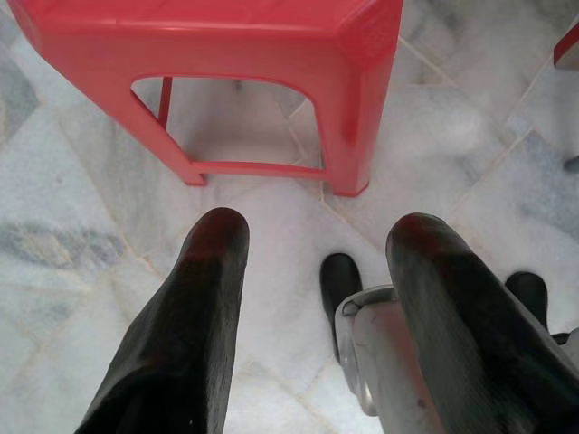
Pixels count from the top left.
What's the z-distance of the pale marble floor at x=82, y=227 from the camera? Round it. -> Its depth is about 69 cm.
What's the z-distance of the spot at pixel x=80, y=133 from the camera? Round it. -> Its depth is about 70 cm.
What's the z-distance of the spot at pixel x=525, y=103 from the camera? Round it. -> Its depth is about 63 cm.
